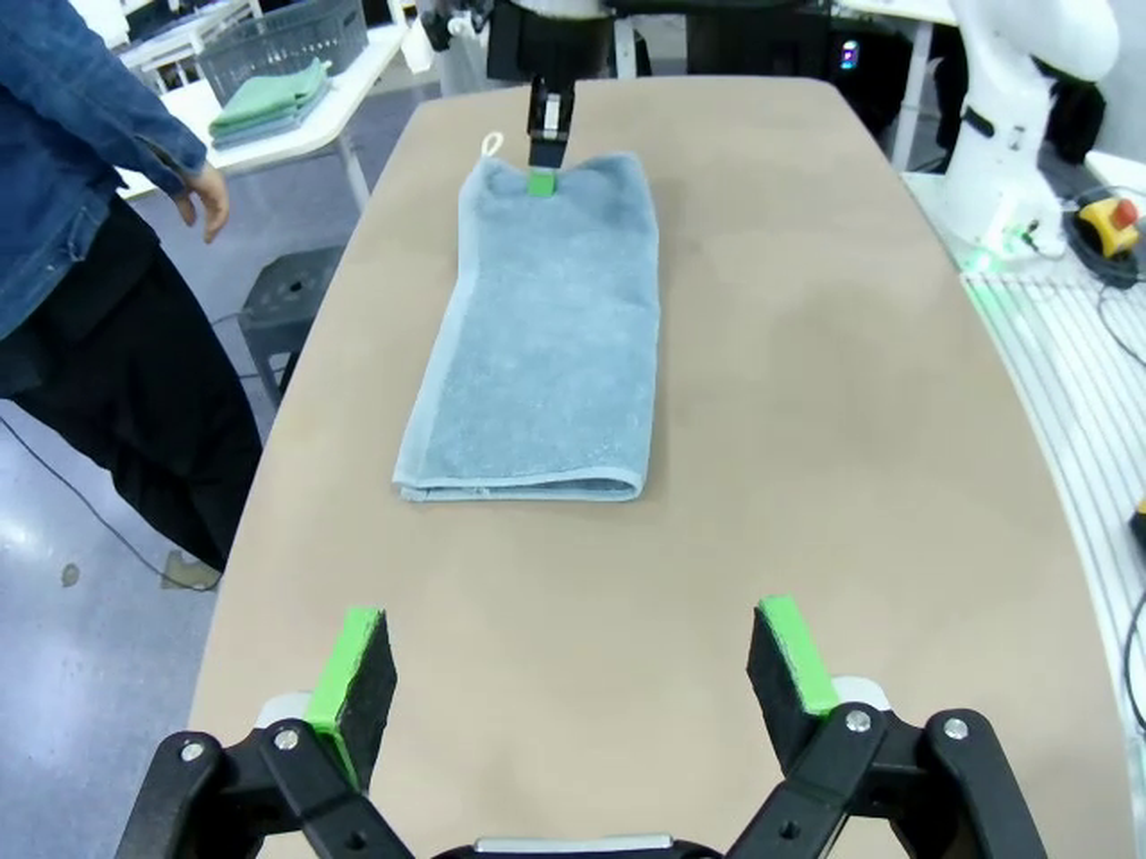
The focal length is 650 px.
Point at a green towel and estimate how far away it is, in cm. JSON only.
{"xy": [269, 97], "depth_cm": 86.9}
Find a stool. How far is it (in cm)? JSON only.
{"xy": [280, 308], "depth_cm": 134.3}
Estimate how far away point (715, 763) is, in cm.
31.1
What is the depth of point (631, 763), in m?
0.316
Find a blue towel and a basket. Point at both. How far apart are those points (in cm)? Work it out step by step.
Blue towel: pixel (539, 385), depth ≈ 48.2 cm
Basket: pixel (276, 43), depth ≈ 95.8 cm
Gap in the image plane ≈ 87.1 cm
Depth gap = 95.8 - 48.2 = 47.6 cm
Straight-line distance = √(gap in the image plane² + depth gap²) = √(87.1² + 47.6²) = 99.3 cm
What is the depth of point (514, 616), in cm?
37.6
